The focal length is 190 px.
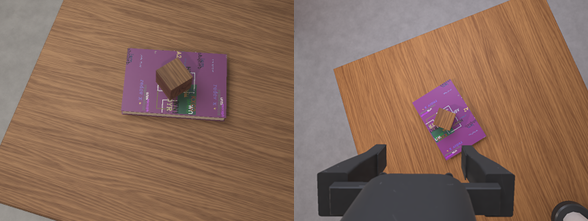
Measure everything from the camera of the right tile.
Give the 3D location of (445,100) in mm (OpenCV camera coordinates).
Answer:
(14, -28, 503)

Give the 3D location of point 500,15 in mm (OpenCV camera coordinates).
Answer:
(164, -263, 515)

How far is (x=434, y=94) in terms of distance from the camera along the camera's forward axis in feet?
1.663

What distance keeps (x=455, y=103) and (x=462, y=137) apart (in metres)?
0.089

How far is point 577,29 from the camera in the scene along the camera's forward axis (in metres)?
1.308

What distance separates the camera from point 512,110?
0.502 meters

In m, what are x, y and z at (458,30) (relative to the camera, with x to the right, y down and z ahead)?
(0.049, -0.225, 0.525)

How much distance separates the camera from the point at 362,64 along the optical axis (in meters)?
0.549

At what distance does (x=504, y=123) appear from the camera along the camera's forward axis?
503 millimetres

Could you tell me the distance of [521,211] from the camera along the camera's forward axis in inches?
19.34

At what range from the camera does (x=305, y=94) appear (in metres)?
1.492

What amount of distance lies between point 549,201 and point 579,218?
66mm

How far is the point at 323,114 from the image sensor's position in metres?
1.470

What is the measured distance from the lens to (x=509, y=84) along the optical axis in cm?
50.5
